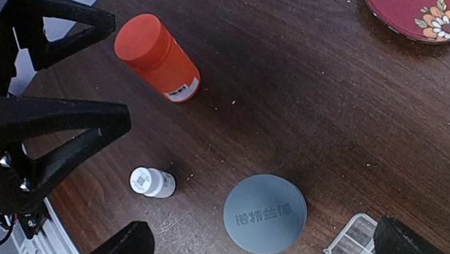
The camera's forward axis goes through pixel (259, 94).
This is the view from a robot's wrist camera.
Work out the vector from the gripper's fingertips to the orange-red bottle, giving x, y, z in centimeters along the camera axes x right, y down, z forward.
(-10.3, -9.7, 13.0)
